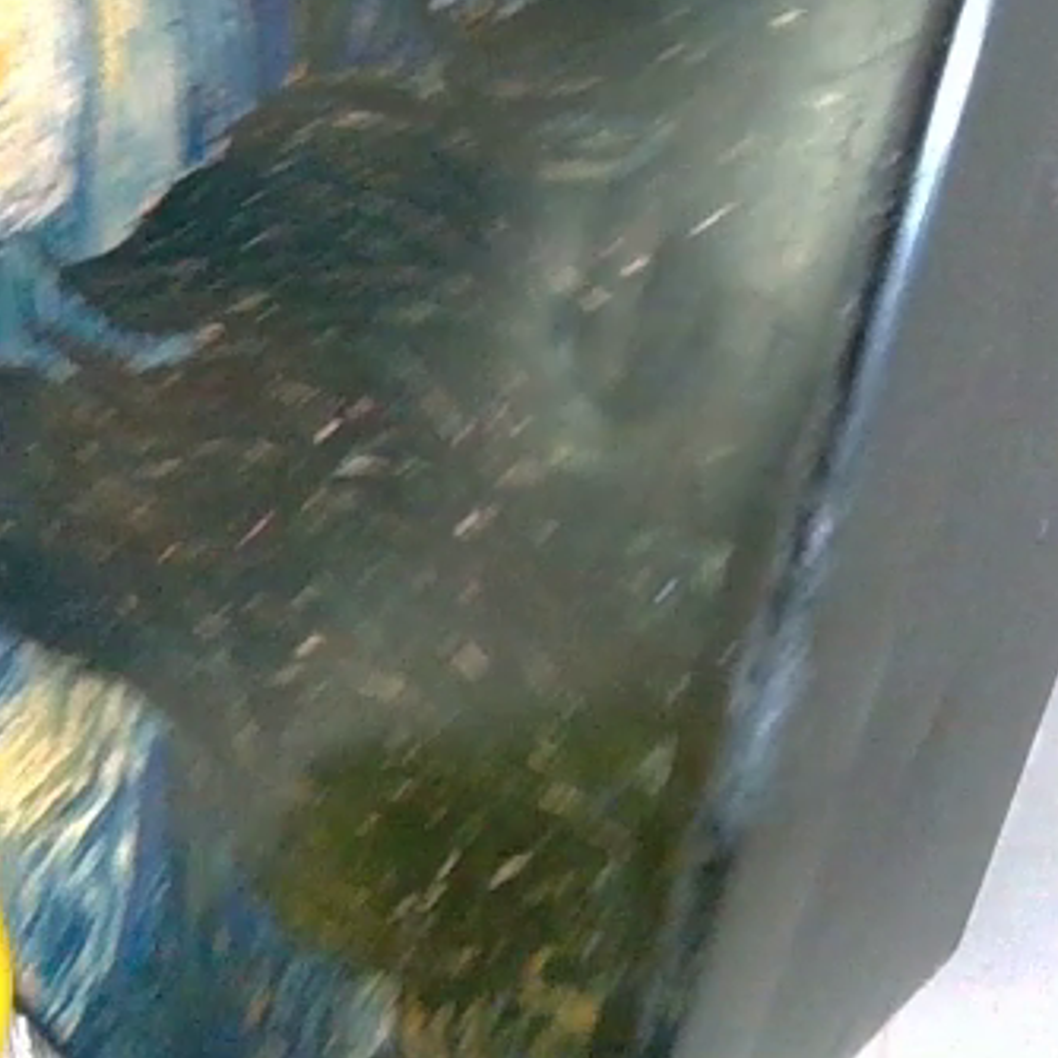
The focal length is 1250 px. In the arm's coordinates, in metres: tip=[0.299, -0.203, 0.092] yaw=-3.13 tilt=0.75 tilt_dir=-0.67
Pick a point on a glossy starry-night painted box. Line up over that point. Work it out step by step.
Glossy starry-night painted box: pixel (407, 293)
Where the gripper would land: (617, 923)
Gap right in the picture ≈ -0.005 m
Gap up in the picture ≈ 0.047 m
Picture right, in the arm's axes = (cos(yaw), sin(yaw)) = (cos(-3.13), sin(-3.13)) = (-1.000, -0.012)
Picture up, in the arm's axes = (-sin(yaw), cos(yaw)) = (0.012, -1.000)
Move = gap right * picture right + gap up * picture up = -0.005 * (-1.000, -0.012) + 0.047 * (0.012, -1.000) = (0.006, -0.047) m
New position = tip + move = (0.299, -0.203) + (0.006, -0.047) = (0.305, -0.250) m
Distance to move = sqrt(0.006^2 + (-0.047)^2) = 0.047 m
Lined up before the move (within 0.02 m)? 0.047 >= 0.02, so no
